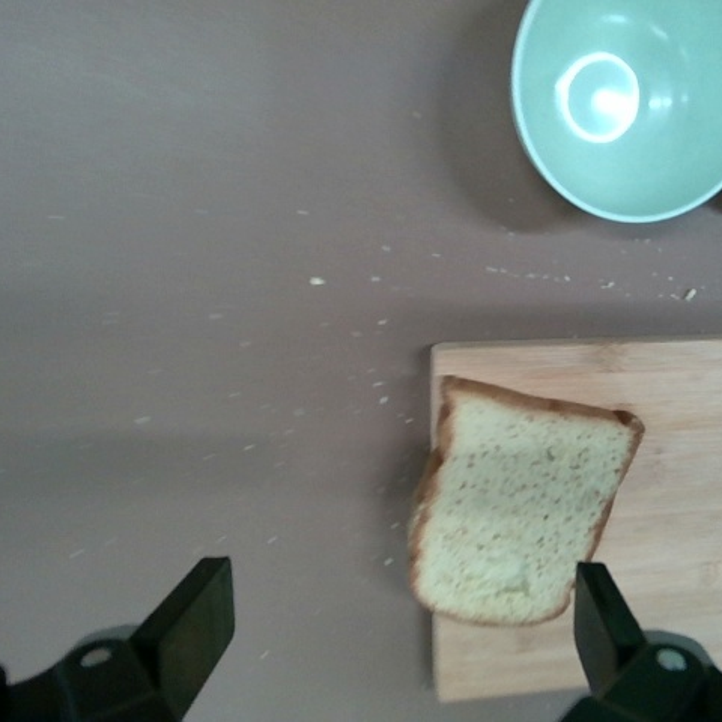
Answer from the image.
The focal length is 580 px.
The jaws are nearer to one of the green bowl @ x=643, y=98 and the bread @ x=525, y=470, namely the bread.
